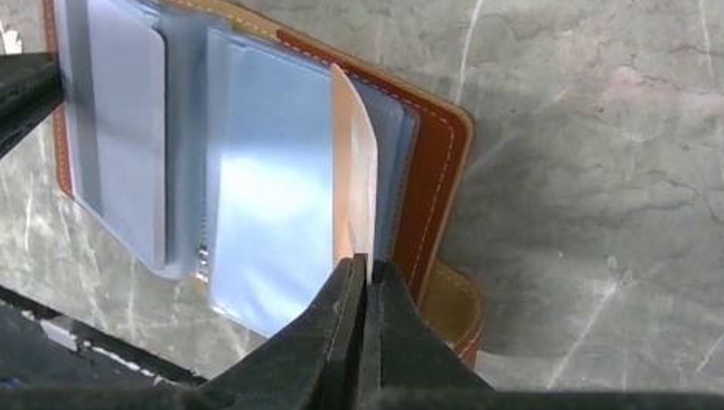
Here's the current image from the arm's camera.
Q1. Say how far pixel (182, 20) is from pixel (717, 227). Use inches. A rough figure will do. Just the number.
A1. 5

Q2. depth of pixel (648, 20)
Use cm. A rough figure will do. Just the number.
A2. 12

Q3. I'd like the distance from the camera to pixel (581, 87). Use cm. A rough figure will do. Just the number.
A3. 13

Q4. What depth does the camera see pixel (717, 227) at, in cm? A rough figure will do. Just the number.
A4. 13

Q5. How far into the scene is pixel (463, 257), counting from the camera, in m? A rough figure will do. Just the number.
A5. 0.17

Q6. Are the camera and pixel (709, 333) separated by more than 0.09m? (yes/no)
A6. Yes.

